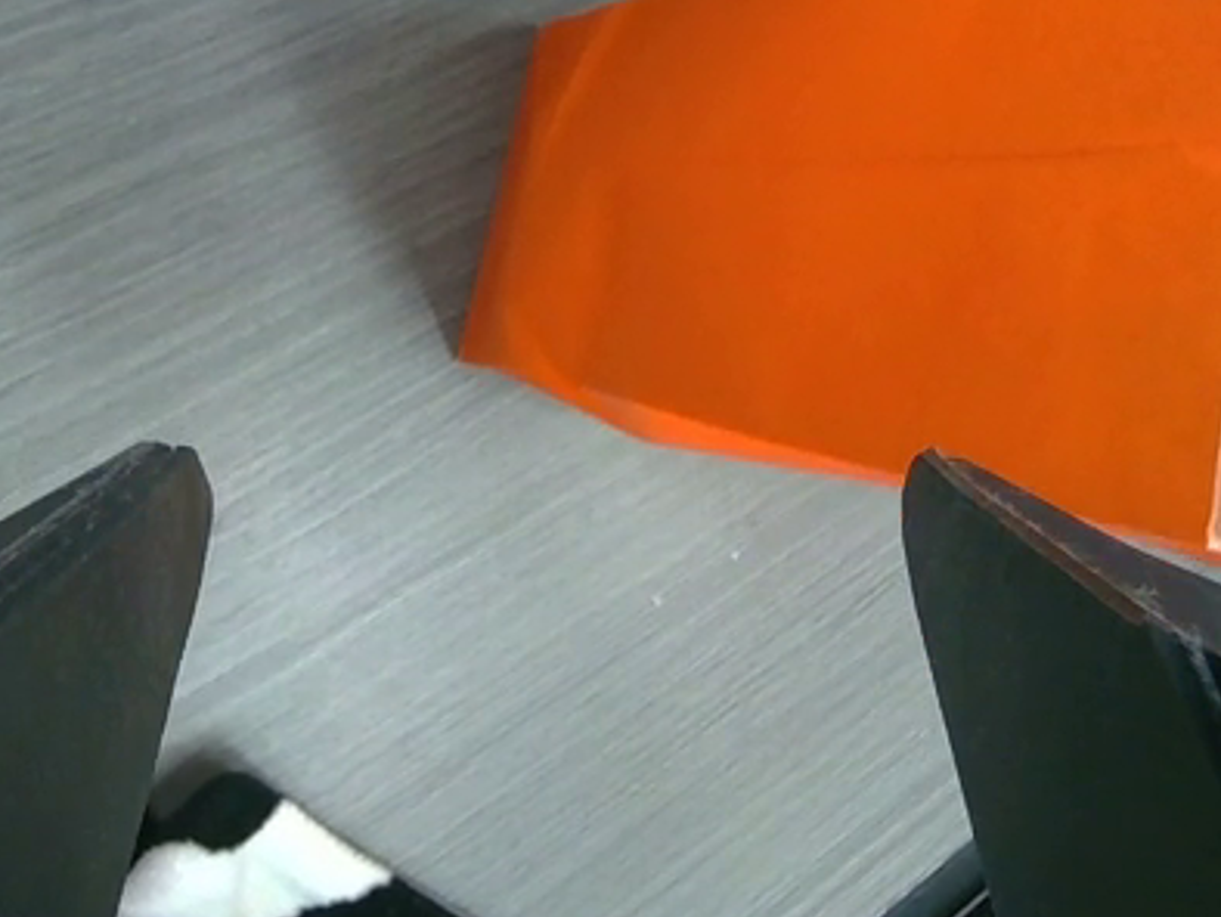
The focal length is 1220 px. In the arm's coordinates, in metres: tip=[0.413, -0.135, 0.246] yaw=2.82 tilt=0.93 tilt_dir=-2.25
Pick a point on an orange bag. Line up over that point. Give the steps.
Orange bag: at (909, 181)
Spot straight below the gripper: (221, 363)
Offset right in the picture ~ 0.084 m
Offset up in the picture ~ 0.042 m
Picture right, in the arm's axes = (cos(yaw), sin(yaw)) = (cos(2.82), sin(2.82)) = (-0.949, 0.316)
Picture up, in the arm's axes = (-sin(yaw), cos(yaw)) = (-0.316, -0.949)
Move = offset right * picture right + offset up * picture up = 0.084 * (-0.949, 0.316) + 0.042 * (-0.316, -0.949) = (-0.093, -0.013) m
Goal = tip + move = (0.413, -0.135) + (-0.093, -0.013) = (0.320, -0.148) m
Distance to move = sqrt((-0.093)**2 + (-0.013)**2) = 0.094 m
Already lined up (within 0.02 m)? 0.094 >= 0.02, so no
